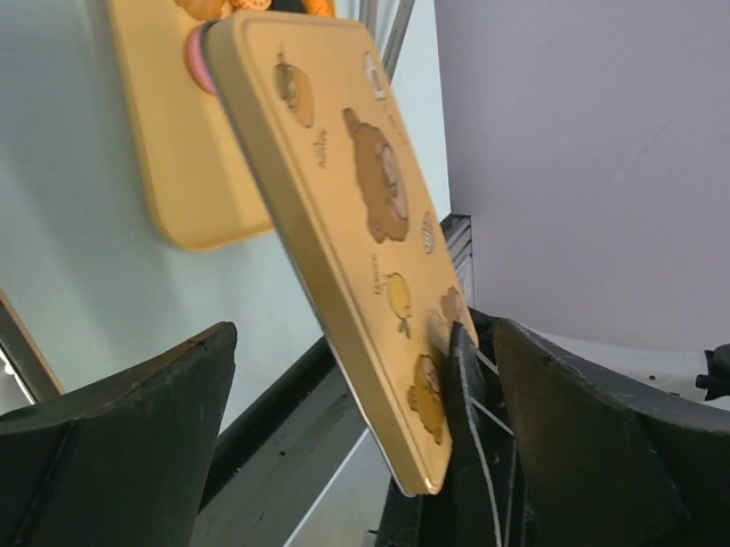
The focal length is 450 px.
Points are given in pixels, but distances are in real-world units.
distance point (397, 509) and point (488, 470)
50 mm

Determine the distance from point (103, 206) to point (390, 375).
204 mm

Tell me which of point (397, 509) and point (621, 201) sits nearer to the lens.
point (397, 509)

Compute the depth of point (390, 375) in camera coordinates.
164 mm

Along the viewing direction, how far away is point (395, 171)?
201 mm

